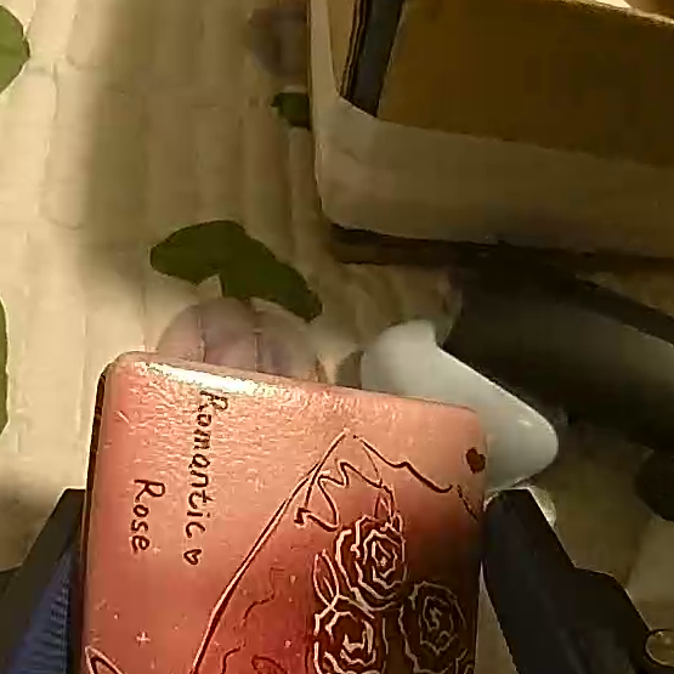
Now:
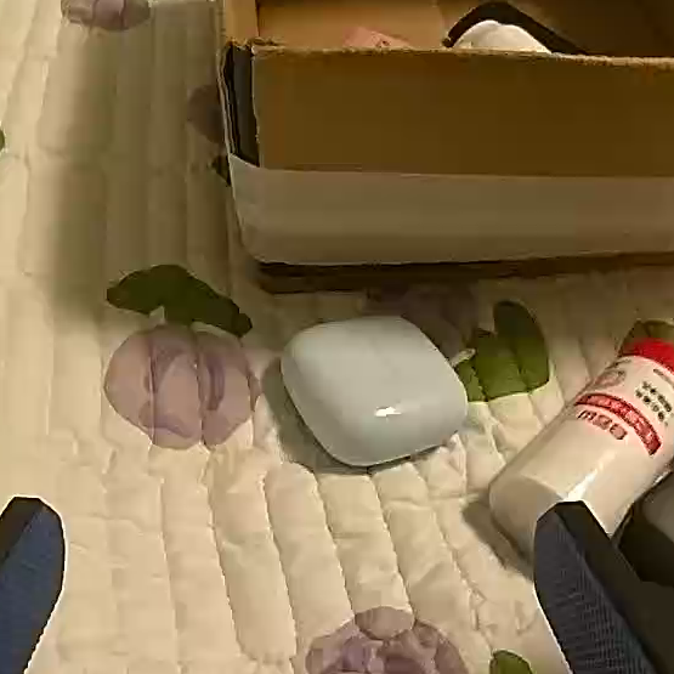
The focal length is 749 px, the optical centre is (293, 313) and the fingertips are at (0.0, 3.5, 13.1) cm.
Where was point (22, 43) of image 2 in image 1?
out of view
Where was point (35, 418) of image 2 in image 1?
[65, 424]
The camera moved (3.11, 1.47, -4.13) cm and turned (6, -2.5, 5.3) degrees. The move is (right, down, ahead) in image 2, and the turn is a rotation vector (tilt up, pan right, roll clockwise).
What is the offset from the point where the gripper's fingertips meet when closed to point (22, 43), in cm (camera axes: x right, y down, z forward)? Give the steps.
In image 1: out of view, so can't triangulate
Depth: about 30.7 cm
Right of the camera: about -12.3 cm
Down from the camera: about -12.2 cm
From the fingertips = (right, down, depth) - fingertips = (-12.3, -12.2, 30.7) - (0.0, 3.5, 13.1) = (-12.3, -15.7, 17.6) cm
If I closed now, would that point be between the fingertips? no
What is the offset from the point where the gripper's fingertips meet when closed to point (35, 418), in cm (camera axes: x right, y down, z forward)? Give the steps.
In image 1: (65, 424)
Lens distortion: significant, but it mostly cancels in the depth
Corrected for the turn = (65, 424) rotated by (-6, 2.5, -5.3) degrees = (110, 523)
Shift in y = 523 - 418 = 105 px
Pixels from centre = 523 - 313 = 210 px
Depth = (focal length * move down - pixels from centre * move ahead) / shift = (749 * 1.47 - 210 * (-4.13)) / 105 = (1101.03 - (-867.3)) / 105 = 1968.33 / 105 = 18.7 cm
Right of the camera: about -6.8 cm
Down from the camera: about 2.8 cm
From the fingertips = (right, down, depth) - fingertips = (-6.8, 2.8, 18.7) - (0.0, 3.5, 13.1) = (-6.8, -0.7, 5.6) cm
If I closed now, would that point be between the fingertips? no
